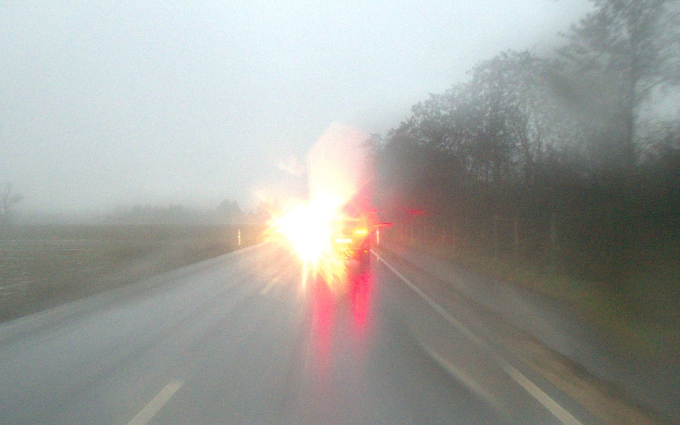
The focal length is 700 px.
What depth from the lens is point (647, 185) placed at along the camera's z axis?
18586 millimetres

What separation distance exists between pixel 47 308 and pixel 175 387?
8.68 metres

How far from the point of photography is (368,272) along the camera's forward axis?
854 inches

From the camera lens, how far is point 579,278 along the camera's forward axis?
21.3 metres

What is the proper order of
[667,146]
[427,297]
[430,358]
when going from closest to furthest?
1. [430,358]
2. [427,297]
3. [667,146]

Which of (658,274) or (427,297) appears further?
(658,274)

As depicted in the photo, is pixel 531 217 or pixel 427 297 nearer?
pixel 427 297

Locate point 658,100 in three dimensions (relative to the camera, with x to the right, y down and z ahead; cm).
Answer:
(944, -316, 2074)

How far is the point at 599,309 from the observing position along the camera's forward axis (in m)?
14.0

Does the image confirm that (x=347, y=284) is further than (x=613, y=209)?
Yes

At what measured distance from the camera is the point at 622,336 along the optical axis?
35.0ft

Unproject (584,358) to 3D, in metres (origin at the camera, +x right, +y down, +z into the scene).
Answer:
(2.78, 1.59, 7.95)

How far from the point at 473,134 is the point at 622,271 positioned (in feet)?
71.1

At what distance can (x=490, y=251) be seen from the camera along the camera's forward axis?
109 feet

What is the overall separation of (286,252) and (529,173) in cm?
1424

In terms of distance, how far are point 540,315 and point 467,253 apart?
60.7 feet

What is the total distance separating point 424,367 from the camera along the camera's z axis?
24.3 feet

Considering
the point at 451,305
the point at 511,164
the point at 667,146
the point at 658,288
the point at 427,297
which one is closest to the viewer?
the point at 451,305

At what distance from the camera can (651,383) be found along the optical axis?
304 inches

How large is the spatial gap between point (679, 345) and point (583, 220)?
40.8ft

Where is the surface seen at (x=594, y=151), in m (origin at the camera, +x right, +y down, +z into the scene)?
(9.11, -2.09, 25.03)

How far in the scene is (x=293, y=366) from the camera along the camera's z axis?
292 inches

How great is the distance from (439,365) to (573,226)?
1698 centimetres
